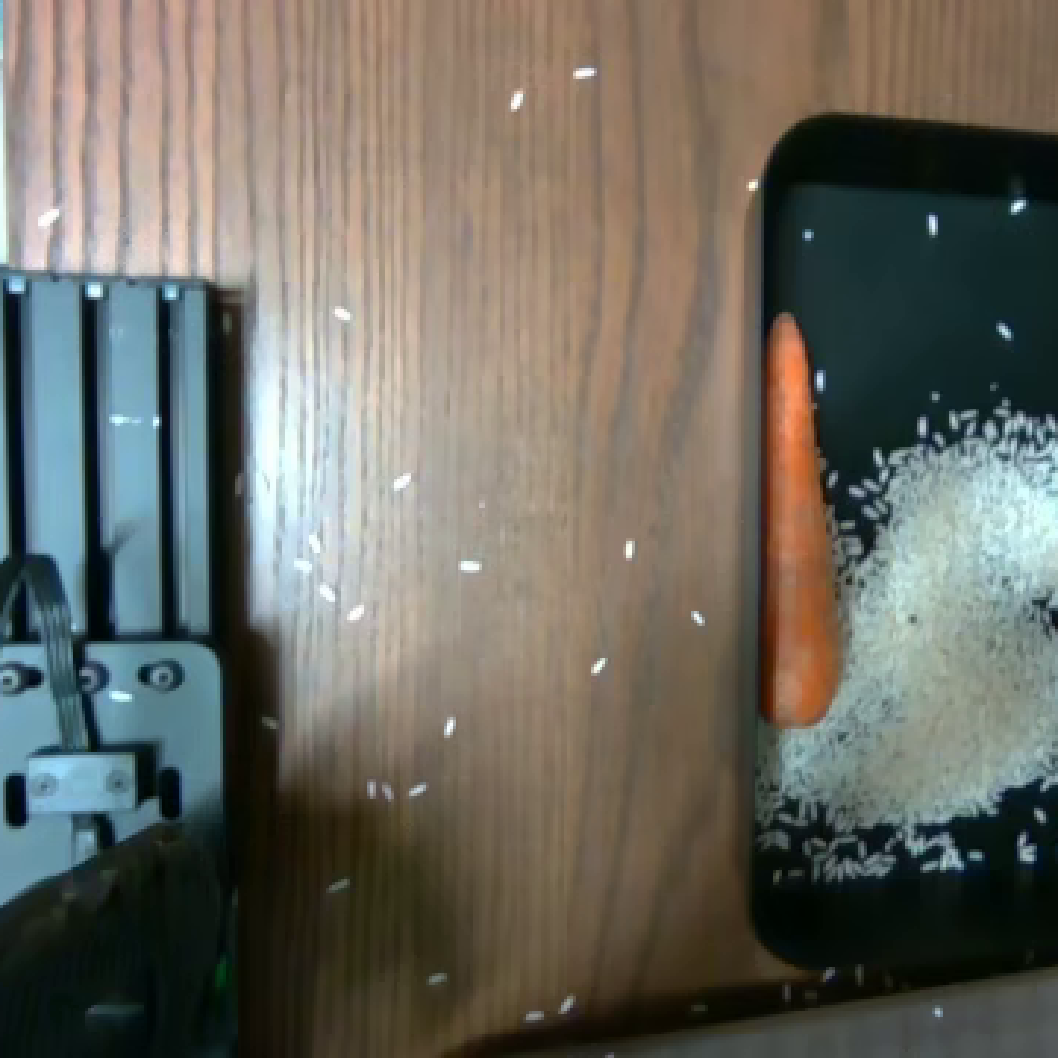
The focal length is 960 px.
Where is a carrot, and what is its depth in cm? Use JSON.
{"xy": [800, 592], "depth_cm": 30.9}
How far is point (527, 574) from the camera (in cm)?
31.8
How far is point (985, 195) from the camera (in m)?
0.34
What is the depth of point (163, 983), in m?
0.09
